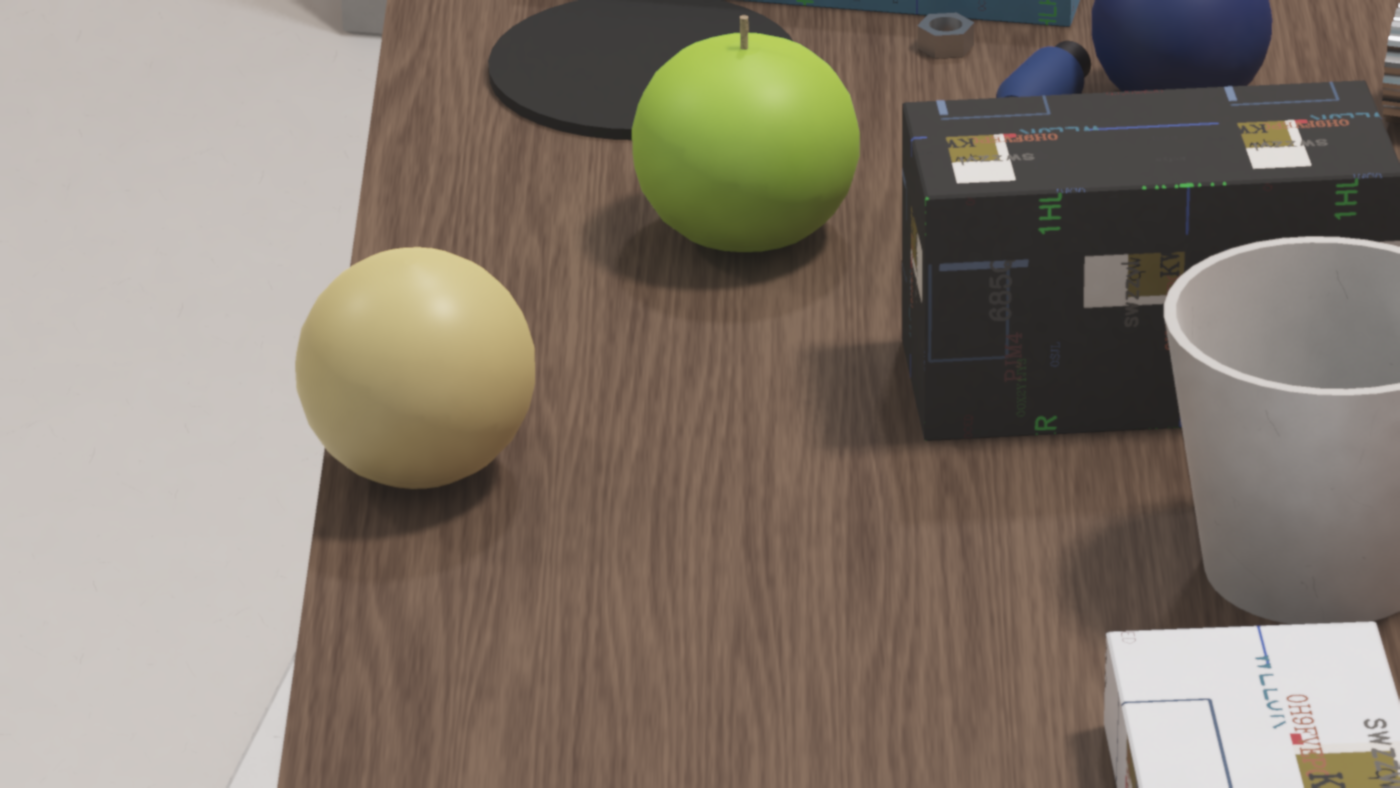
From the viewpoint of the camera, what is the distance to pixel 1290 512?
1394mm

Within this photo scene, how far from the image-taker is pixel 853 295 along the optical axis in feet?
5.188

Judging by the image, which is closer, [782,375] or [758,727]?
[758,727]

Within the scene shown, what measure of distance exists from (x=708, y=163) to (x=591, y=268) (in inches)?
2.17

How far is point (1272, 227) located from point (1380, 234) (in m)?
0.031

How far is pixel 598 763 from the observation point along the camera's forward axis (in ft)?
4.481

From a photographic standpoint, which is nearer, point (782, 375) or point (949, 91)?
point (782, 375)

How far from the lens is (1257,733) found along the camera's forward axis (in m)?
1.320

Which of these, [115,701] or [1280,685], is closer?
[1280,685]

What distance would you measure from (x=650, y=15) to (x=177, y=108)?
1.347 metres

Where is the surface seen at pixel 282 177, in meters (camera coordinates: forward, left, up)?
(2.980, 0.234, 0.121)

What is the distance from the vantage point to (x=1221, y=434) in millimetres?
1392

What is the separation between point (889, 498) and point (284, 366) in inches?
52.80

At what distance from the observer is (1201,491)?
1416 mm

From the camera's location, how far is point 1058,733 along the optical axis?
1374 mm

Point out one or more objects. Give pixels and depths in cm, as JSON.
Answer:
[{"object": "ball", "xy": [415, 368], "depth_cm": 144.6}, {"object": "nut", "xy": [945, 35], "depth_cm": 171.5}]

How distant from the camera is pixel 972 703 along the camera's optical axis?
1387mm

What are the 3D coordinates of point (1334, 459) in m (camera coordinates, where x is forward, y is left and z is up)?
(1.381, -0.164, -0.017)
